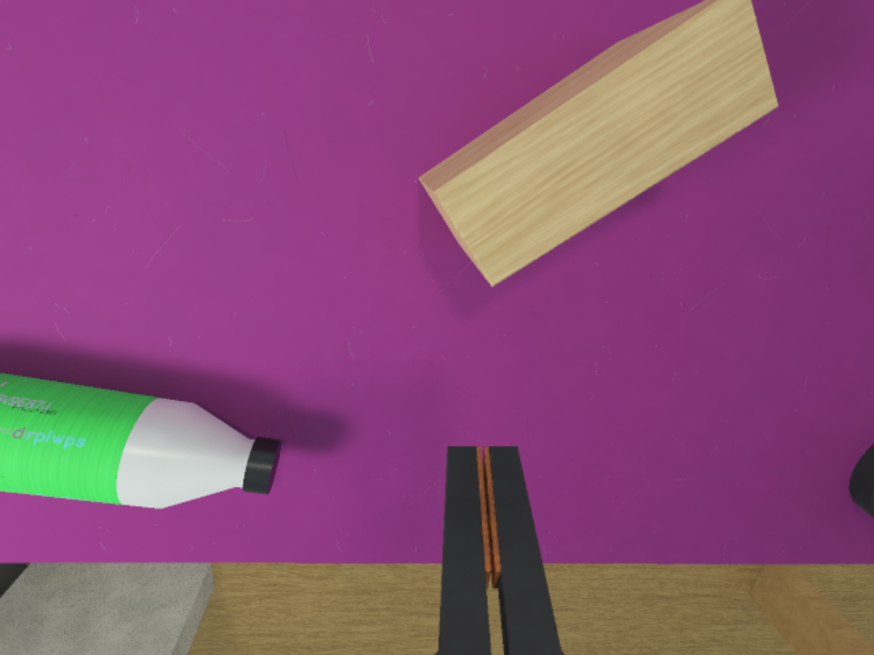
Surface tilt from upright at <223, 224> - 90°
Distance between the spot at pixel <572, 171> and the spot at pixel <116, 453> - 24 cm
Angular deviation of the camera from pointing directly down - 23°
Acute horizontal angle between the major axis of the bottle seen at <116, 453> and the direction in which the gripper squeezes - 15°
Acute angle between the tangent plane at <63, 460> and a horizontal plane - 20°
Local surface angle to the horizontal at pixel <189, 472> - 30°
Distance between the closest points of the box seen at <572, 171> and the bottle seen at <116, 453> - 15 cm
